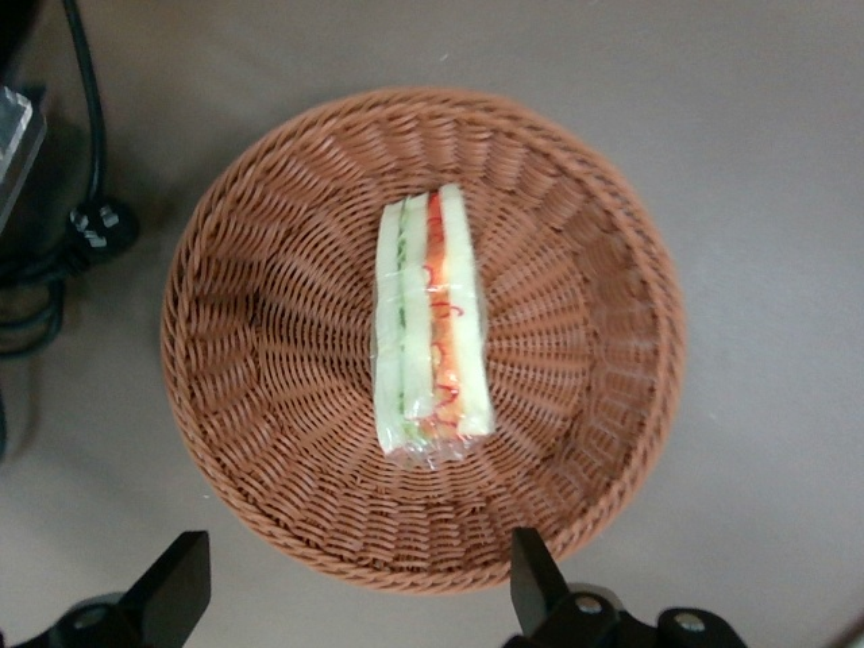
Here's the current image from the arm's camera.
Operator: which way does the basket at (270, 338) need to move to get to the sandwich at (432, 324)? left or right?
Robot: right
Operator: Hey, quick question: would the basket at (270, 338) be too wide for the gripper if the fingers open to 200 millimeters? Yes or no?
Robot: yes
